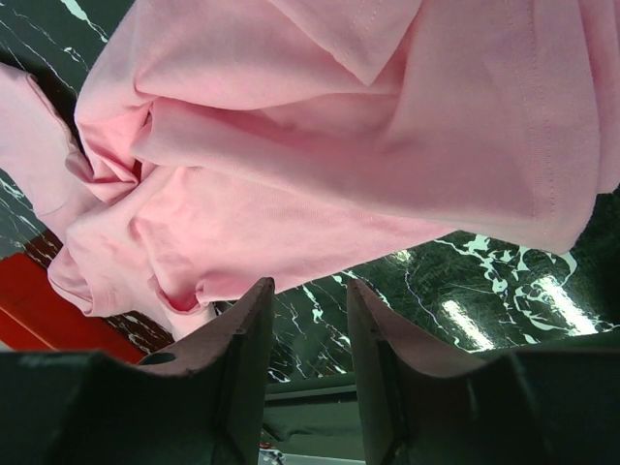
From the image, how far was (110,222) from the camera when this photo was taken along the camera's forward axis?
30.1 centimetres

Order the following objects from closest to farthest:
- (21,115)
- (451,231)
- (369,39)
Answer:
(369,39)
(451,231)
(21,115)

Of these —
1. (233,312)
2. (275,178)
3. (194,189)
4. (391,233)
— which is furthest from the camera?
(194,189)

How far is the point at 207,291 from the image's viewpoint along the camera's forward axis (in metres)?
0.345

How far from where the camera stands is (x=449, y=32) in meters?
0.142

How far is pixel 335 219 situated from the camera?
0.810 ft

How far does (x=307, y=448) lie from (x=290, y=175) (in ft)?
1.706

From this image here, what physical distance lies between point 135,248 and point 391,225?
242mm

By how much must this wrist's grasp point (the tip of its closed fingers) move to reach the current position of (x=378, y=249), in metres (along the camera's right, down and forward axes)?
(0.044, -0.011, 0.099)

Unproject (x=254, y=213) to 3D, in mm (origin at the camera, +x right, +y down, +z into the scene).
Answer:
(-44, -17, 278)

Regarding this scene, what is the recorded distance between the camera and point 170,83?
0.193 metres

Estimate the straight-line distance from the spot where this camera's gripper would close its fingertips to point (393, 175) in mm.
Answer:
69

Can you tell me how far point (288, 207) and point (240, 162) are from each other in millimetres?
72

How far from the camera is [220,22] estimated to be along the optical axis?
0.181 meters

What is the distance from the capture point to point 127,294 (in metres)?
0.462

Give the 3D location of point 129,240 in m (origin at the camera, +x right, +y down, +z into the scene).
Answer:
(-0.159, 0.003, 0.325)

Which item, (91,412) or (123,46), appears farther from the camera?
(123,46)

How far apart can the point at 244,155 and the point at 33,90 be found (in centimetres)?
22.0

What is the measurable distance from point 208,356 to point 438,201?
12.3 cm

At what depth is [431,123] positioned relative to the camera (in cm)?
16.6

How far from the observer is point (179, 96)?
199mm

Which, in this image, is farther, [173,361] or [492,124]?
[492,124]

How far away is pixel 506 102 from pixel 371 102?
0.195 feet

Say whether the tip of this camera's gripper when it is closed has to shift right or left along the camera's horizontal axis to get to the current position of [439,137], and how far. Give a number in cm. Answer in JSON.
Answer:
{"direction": "right", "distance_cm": 5.7}

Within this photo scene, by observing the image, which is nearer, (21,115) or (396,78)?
(396,78)

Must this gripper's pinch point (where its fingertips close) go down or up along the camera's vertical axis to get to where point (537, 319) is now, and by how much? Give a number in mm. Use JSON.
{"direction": "down", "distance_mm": 32}

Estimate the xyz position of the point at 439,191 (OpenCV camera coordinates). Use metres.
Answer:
(0.055, -0.020, 0.166)
